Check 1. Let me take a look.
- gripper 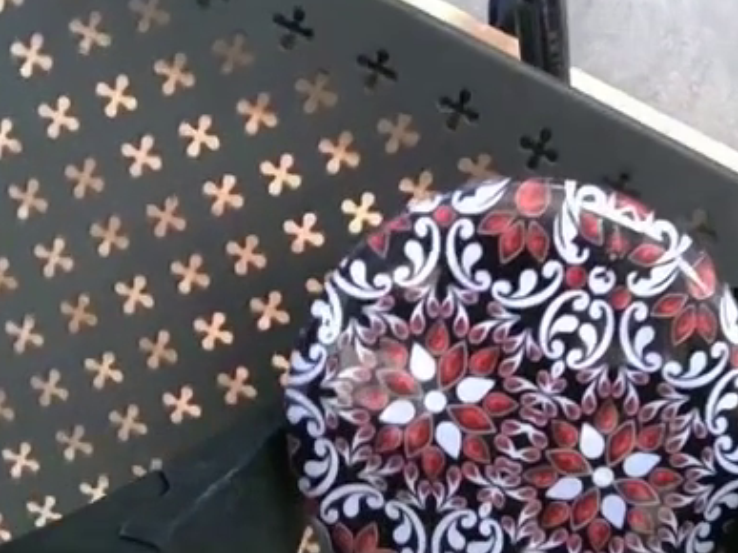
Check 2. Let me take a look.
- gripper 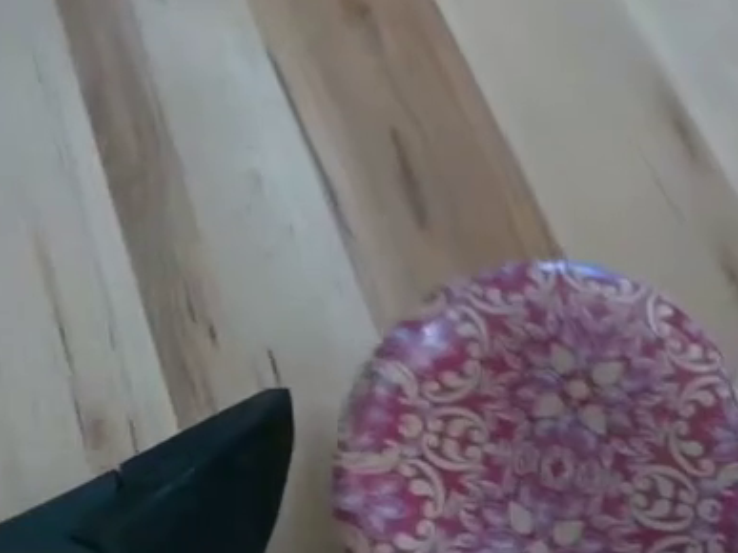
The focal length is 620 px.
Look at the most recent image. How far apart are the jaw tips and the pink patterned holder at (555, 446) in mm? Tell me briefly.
I estimate 29mm.
